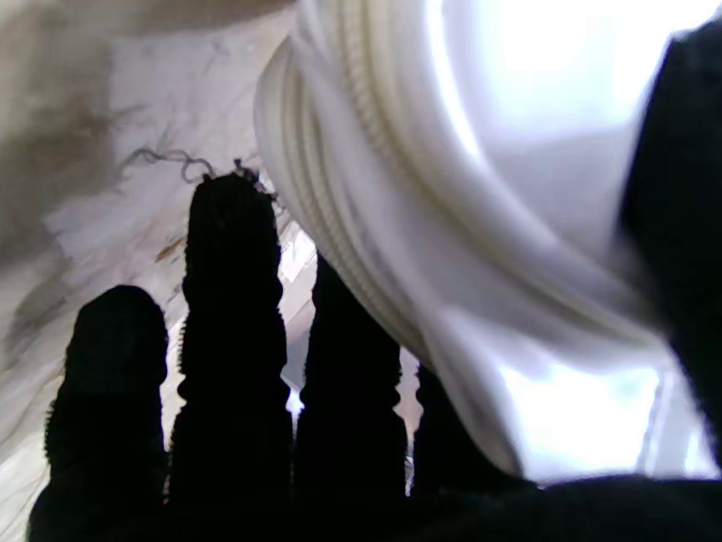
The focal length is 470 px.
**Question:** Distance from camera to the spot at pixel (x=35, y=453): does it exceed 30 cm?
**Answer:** No.

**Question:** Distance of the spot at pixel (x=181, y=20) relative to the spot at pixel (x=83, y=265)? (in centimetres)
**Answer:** Around 5.3 cm.

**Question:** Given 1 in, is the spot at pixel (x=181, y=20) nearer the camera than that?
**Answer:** No.

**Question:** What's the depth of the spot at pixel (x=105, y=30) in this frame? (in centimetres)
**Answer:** Around 6.0 cm.

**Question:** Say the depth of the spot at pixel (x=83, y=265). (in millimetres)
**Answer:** Around 92 mm.

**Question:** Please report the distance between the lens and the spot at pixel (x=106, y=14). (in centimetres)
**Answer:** Around 5.8 cm.

